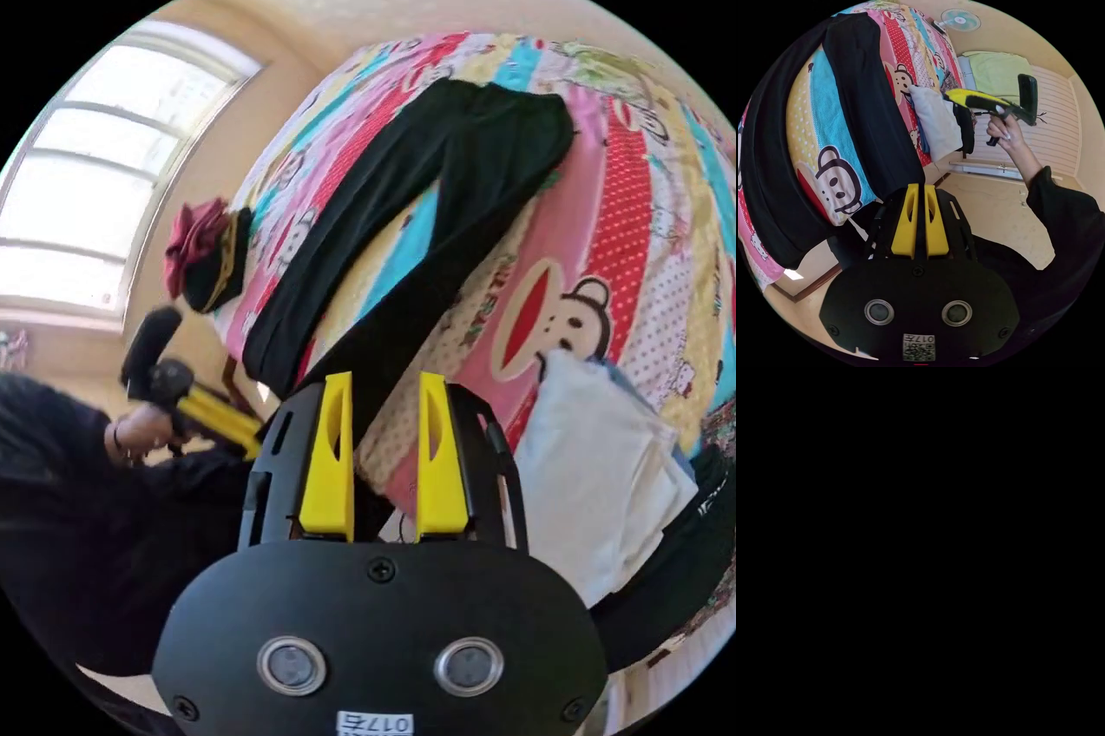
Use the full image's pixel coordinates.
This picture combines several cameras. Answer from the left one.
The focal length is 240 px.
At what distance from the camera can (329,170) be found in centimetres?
56.2

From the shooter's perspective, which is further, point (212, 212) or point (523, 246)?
point (212, 212)

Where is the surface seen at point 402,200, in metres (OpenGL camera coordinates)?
(0.065, 0.338, -0.423)

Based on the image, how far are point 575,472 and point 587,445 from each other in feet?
0.114

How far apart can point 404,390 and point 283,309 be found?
0.369m

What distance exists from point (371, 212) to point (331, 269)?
0.147 meters

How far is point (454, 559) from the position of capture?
0.041 m

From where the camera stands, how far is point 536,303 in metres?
0.293

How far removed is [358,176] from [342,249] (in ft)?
0.688

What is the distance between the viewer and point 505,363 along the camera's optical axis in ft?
1.023

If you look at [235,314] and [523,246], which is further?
[235,314]

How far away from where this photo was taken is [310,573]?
4.1 cm

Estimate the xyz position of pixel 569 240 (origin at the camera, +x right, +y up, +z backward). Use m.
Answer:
(0.304, 0.203, -0.265)

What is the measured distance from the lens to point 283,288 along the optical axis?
22.92 inches

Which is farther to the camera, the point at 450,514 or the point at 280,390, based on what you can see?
the point at 280,390

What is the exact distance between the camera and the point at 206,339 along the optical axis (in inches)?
70.92

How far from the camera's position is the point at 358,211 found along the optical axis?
472 millimetres
